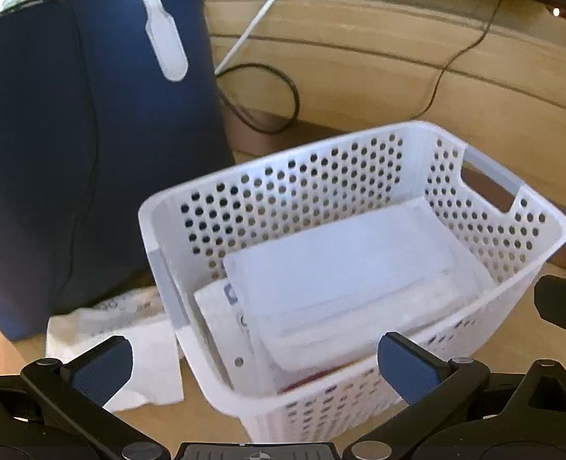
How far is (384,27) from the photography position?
1.329ft

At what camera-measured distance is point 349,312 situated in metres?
0.261

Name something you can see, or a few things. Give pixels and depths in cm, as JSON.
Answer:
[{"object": "navy bag", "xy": [74, 152], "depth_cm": 25.2}]

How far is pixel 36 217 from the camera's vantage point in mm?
262

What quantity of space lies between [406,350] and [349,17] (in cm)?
42.5

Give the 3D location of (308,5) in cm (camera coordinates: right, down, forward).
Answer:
(3.6, -28.5, 43.9)

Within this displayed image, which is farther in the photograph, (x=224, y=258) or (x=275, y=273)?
(x=224, y=258)

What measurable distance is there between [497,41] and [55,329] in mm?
555

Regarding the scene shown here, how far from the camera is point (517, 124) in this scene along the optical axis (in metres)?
0.378

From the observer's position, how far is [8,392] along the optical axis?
7.2cm

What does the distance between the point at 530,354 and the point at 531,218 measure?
0.541 ft

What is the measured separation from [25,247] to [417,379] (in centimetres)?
30.7

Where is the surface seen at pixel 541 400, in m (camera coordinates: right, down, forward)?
(0.067, 0.042, 0.077)

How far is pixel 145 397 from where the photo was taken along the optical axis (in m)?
0.311

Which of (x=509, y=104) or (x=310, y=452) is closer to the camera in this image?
(x=310, y=452)

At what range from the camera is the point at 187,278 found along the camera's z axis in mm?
347

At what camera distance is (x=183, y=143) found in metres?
0.341

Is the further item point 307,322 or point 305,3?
point 305,3
